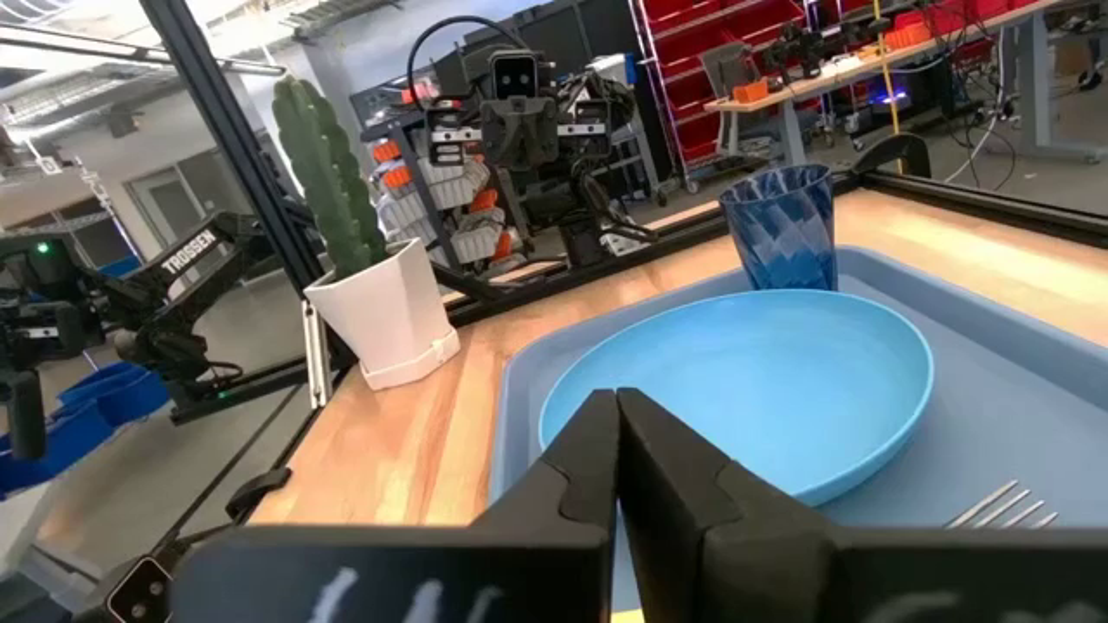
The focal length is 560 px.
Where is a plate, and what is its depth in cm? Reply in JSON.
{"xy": [790, 371], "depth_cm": 39.3}
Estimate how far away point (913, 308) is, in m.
0.417
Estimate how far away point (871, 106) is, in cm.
333.1
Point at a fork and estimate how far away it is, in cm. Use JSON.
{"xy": [998, 494], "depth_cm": 25.9}
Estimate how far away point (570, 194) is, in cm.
70.5
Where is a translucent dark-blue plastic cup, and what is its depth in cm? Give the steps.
Position in the image: (779, 205)
Opposite edges: (733, 232), (833, 226)
Apparent span = √((833 − 733)² + (232 − 226)²) = 100 px
Real span ≈ 7.5 cm
Depth = focal length × real span ÷ apparent span = 560 × 7.5 ÷ 100 = 42.0 cm
